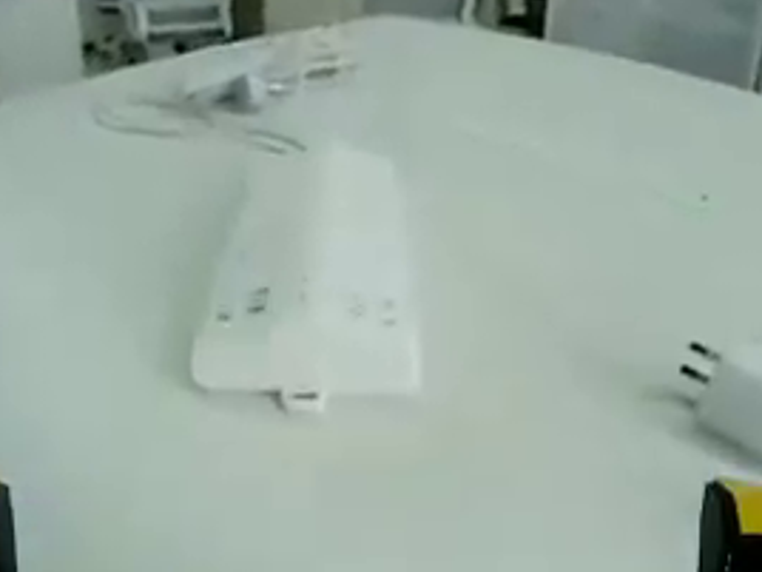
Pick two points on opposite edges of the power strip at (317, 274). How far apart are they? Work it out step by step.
Real span ≈ 9.1 cm
Edges: (211, 285), (412, 265)
Apparent span = √((412 − 211)² + (285 − 265)²) = 202 px
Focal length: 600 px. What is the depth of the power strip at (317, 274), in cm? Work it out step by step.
Distance = focal length × real span ÷ apparent span = 600 × 9.1 ÷ 202 = 27.0 cm
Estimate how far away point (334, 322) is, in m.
0.234
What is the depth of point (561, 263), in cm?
33.3
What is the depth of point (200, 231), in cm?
36.0
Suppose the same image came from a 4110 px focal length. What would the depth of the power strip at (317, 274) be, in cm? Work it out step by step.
Distance = focal length × real span ÷ apparent span = 4110 × 9.1 ÷ 202 = 185.2 cm
